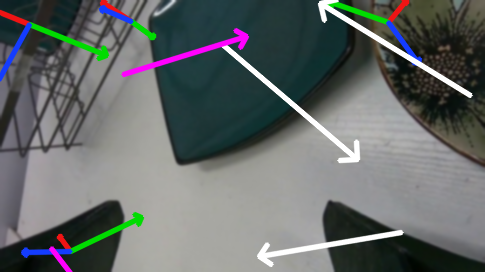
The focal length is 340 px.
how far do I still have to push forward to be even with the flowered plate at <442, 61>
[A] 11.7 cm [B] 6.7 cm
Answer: B
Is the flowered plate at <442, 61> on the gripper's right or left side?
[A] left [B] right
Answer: B
